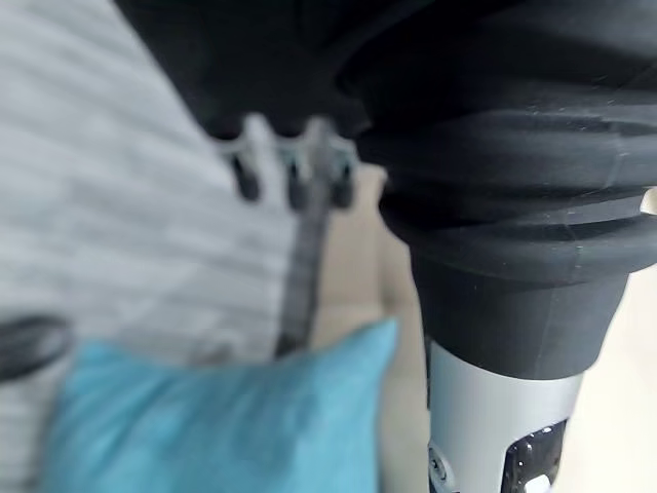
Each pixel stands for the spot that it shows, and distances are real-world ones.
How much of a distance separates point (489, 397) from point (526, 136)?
0.319 ft

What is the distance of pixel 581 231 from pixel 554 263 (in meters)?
0.01

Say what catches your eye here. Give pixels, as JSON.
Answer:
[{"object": "cushion", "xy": [227, 431]}]

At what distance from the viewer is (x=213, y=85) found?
121mm

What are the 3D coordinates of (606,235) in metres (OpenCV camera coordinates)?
(0.074, -0.008, 0.088)

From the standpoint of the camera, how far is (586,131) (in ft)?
0.24

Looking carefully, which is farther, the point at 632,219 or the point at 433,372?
the point at 433,372

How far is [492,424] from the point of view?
12.9 cm

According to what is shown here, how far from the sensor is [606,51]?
88mm

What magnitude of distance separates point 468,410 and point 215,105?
16.0cm

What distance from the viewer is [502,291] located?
0.11 meters

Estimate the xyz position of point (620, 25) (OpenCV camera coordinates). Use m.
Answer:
(0.075, -0.064, 0.083)

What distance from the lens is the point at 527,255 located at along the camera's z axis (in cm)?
8.8

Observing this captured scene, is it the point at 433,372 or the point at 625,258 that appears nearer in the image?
the point at 625,258

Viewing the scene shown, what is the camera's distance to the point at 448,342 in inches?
5.01

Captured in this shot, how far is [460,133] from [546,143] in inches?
0.77

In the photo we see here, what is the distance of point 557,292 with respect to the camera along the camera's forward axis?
10.2 centimetres
